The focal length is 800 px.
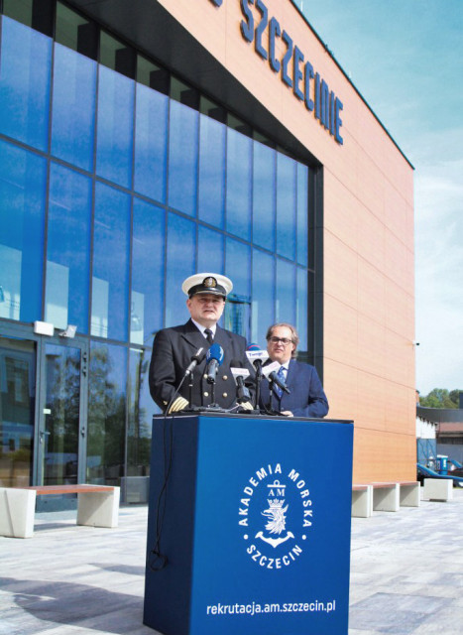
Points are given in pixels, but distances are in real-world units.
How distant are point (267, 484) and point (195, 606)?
70cm

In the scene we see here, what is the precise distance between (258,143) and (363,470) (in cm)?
915

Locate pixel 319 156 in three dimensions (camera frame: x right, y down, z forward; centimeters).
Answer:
(227, -414, 2048)

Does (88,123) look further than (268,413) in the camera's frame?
Yes

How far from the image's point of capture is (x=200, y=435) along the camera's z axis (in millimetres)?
4012

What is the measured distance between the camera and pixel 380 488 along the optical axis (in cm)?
1712

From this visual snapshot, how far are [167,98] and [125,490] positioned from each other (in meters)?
7.43

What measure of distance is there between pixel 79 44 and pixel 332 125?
31.6 feet

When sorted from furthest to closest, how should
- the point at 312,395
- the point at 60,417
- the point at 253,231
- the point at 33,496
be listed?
the point at 253,231
the point at 60,417
the point at 33,496
the point at 312,395

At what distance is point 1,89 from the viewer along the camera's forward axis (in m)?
11.5

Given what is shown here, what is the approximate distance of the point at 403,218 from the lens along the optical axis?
27.5 metres

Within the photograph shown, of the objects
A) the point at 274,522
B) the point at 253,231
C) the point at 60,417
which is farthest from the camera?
the point at 253,231

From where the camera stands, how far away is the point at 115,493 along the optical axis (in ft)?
35.2

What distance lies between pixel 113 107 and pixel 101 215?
2034 mm

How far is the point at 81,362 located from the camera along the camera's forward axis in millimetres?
12773

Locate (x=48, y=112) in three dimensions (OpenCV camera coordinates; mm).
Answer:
(-2843, -3173, 12367)

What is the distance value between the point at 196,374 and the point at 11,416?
728 centimetres

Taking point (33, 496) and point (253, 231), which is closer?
point (33, 496)

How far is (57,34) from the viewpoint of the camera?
12656 millimetres

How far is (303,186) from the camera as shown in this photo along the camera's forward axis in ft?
67.5

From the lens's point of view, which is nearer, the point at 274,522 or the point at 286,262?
the point at 274,522

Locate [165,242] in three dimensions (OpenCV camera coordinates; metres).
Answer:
(-1.24, -1.40, 14.92)

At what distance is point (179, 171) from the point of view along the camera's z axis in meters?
15.6
